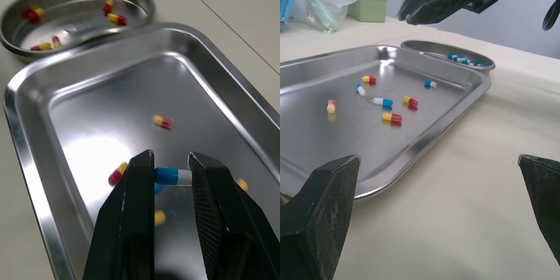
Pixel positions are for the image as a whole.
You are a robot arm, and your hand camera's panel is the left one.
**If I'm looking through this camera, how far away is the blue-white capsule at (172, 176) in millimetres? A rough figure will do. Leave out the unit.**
94

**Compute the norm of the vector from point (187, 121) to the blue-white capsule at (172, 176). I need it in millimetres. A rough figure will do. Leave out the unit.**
135

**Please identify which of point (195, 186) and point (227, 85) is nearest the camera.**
point (195, 186)

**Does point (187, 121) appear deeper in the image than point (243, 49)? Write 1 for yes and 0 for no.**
0

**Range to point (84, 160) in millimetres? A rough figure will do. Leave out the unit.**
202

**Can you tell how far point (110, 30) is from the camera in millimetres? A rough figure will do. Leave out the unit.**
268

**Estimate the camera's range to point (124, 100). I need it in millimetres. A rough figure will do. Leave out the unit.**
231

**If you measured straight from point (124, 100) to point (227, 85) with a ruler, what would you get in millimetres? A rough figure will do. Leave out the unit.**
106

